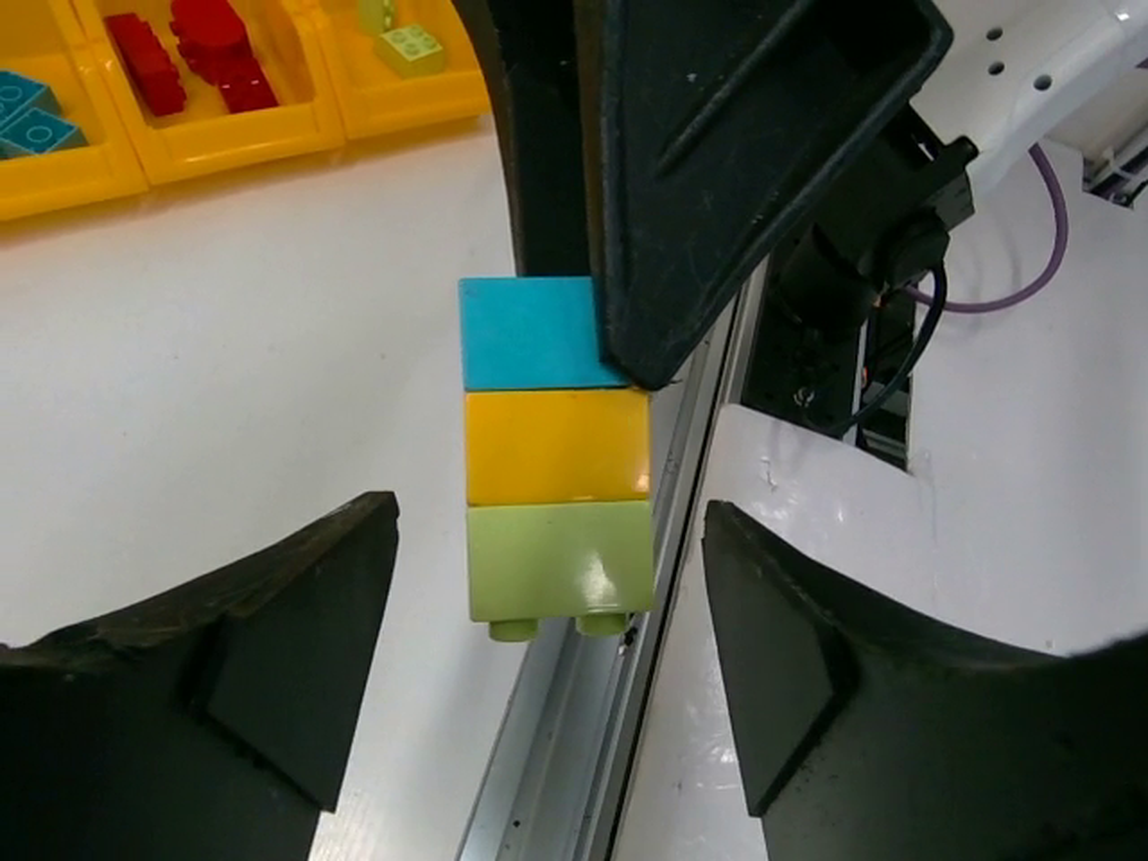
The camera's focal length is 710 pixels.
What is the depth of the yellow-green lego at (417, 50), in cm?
53.5
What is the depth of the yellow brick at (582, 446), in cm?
11.8
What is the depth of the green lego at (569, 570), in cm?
12.1
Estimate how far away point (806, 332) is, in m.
0.468
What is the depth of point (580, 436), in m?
0.119
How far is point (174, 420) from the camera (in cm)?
37.6
